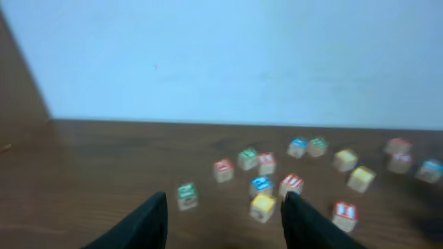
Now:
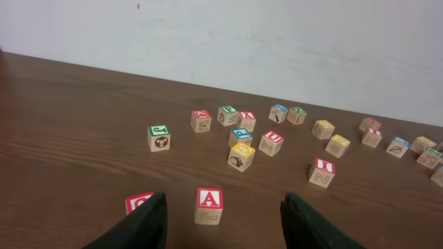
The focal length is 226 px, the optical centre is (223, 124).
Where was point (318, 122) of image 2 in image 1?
[337, 155]
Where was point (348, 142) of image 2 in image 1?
[371, 177]
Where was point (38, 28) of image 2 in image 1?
[77, 96]
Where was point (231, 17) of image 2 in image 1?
[240, 61]
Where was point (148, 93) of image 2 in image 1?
[173, 142]
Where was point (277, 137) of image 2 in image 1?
[296, 181]
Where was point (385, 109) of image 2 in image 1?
[414, 122]
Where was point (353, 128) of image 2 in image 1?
[378, 150]
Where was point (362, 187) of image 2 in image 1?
[388, 227]
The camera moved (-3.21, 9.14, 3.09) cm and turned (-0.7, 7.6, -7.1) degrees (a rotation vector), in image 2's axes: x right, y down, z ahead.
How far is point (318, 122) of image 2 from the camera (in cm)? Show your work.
Match in image 1: (337, 155)
Lens distortion: small
Without the rotation = (337, 155) rotated by (0.7, -7.6, 7.1) degrees = (297, 162)
Parallax in y = 162 - 122 = 40 px
Pixels from centre = 162 - 124 = 38 px
Depth = (focal length * move down - pixels from centre * move ahead) / parallax = (226 * 9.14 - 38 * 3.09) / 40 = (2065.64 - 117.42) / 40 = 1948.22 / 40 = 48.7 cm
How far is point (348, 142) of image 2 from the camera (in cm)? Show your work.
Match in image 1: (371, 177)
Lens distortion: small
Without the rotation = (371, 177) rotated by (0.7, -7.6, 7.1) degrees = (324, 185)
Parallax in y = 185 - 142 = 43 px
Pixels from centre = 185 - 124 = 61 px
Depth = (focal length * move down - pixels from centre * move ahead) / parallax = (226 * 9.14 - 61 * 3.09) / 43 = (2065.64 - 188.49) / 43 = 1877.15 / 43 = 43.7 cm
